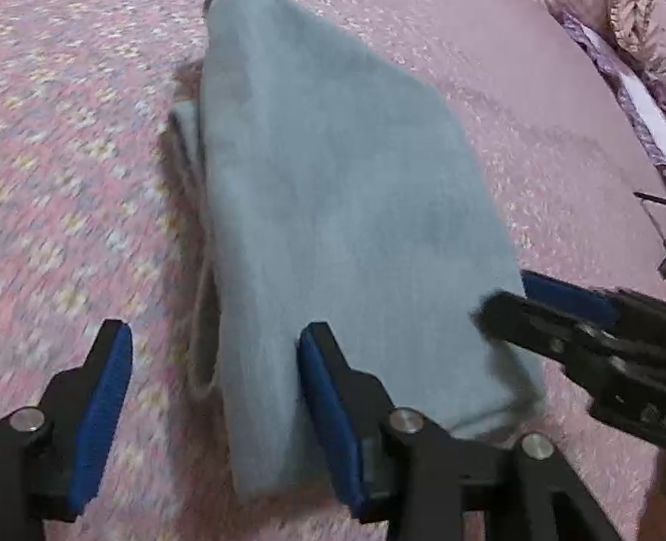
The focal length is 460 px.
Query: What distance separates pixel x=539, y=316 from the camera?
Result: roughly 163 mm
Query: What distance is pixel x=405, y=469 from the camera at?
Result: roughly 76 mm
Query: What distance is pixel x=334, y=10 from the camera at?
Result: roughly 256 mm
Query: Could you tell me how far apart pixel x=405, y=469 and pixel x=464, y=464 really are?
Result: roughly 12 mm
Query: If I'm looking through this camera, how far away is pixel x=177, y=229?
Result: roughly 143 mm
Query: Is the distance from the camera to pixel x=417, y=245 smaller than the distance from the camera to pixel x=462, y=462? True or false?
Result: false
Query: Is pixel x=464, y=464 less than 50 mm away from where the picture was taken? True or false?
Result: false
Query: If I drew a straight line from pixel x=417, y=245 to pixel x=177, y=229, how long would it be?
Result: roughly 88 mm
